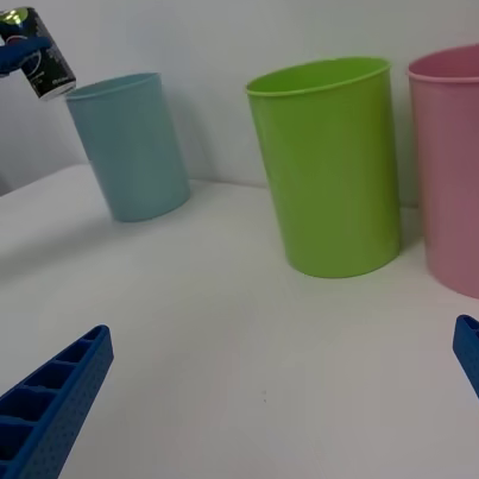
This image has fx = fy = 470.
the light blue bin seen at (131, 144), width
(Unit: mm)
141 millimetres
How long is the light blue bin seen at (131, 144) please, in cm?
26 centimetres
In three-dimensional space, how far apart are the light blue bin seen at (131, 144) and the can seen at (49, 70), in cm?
19 centimetres
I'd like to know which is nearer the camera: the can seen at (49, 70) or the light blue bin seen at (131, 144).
The can
